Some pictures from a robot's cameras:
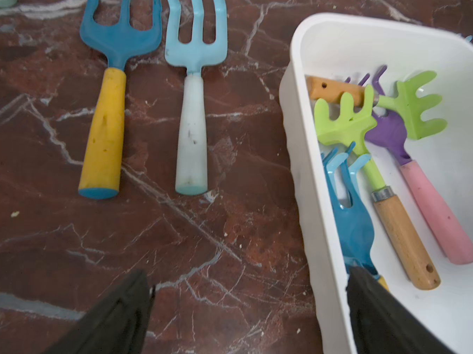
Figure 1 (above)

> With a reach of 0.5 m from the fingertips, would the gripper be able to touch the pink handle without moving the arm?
yes
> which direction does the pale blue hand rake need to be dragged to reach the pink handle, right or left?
right
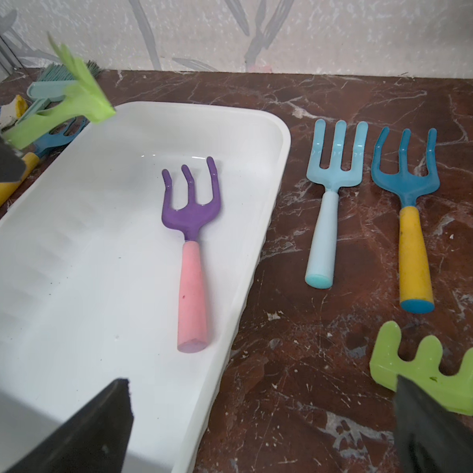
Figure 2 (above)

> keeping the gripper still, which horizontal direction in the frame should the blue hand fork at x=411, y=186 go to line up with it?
left
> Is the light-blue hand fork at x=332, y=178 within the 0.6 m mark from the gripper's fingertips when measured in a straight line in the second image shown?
yes
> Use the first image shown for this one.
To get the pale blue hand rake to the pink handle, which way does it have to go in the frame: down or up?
down
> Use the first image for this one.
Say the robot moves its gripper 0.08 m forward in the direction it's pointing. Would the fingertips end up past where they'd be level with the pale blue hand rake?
no
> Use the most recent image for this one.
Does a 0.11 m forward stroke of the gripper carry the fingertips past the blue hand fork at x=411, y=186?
no
